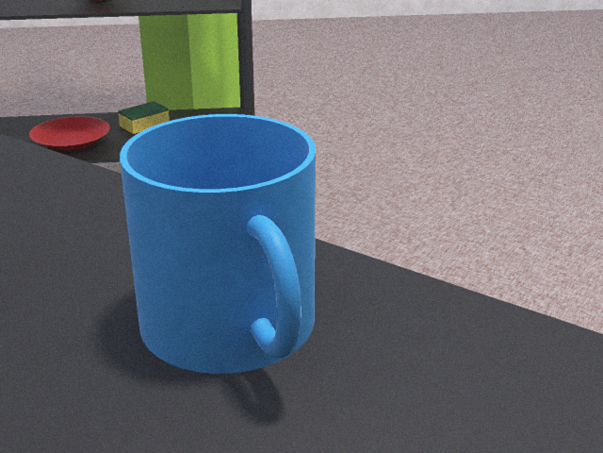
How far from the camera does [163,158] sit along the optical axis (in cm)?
41.1

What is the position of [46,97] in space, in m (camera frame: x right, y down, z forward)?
(-0.821, -0.414, 2.662)

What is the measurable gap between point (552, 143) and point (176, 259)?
2.122 metres

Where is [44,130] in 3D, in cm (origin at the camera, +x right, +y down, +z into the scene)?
(-51.0, -19.0, 164.1)

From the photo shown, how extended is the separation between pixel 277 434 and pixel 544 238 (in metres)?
1.603

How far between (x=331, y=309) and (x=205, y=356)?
0.080 m

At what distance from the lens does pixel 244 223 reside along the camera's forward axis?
13.75 inches

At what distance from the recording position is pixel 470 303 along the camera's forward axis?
435 mm

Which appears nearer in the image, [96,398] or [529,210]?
[96,398]

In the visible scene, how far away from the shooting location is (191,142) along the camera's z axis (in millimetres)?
418

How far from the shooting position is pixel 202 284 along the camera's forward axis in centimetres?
36.2

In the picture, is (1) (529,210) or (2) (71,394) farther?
(1) (529,210)

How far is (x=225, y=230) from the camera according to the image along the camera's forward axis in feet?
1.144

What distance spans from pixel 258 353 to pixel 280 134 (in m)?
0.108

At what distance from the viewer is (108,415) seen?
36.0 centimetres

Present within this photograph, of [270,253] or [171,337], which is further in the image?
[171,337]

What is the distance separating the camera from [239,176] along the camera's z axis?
43.1 centimetres

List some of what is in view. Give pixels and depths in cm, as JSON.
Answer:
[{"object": "mug", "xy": [217, 238], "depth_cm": 35.0}]
